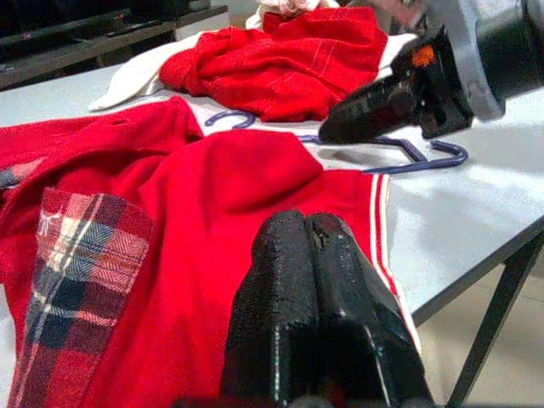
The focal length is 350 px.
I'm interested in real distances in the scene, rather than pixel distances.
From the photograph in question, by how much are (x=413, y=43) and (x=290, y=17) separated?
0.348 metres

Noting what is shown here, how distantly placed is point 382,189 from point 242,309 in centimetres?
16.9

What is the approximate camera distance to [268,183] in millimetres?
219

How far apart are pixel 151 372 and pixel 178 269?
0.138ft

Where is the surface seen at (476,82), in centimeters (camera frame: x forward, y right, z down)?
(18.4, 11.0, -6.7)

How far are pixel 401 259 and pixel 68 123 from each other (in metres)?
0.246

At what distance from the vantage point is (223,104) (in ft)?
1.396

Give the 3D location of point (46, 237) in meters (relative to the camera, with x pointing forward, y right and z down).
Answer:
(0.159, -0.105, 0.015)

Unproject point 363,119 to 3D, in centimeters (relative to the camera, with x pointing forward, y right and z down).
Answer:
(24.3, 6.4, -6.1)

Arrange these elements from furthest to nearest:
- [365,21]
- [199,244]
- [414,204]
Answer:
1. [365,21]
2. [414,204]
3. [199,244]

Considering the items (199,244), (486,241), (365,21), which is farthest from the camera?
(365,21)

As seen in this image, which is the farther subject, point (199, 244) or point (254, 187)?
point (254, 187)

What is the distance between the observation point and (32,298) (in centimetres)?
14.5

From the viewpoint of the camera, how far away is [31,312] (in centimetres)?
14.0

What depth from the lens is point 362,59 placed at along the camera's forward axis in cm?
39.6

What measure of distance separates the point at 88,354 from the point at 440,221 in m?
0.203

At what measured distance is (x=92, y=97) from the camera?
0.532 meters

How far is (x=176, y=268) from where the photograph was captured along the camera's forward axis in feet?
0.502

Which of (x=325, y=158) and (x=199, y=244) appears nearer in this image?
(x=199, y=244)

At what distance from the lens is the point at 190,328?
0.458ft

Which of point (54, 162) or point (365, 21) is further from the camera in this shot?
point (365, 21)

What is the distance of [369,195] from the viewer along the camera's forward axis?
21.5 centimetres

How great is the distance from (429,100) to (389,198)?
0.069m
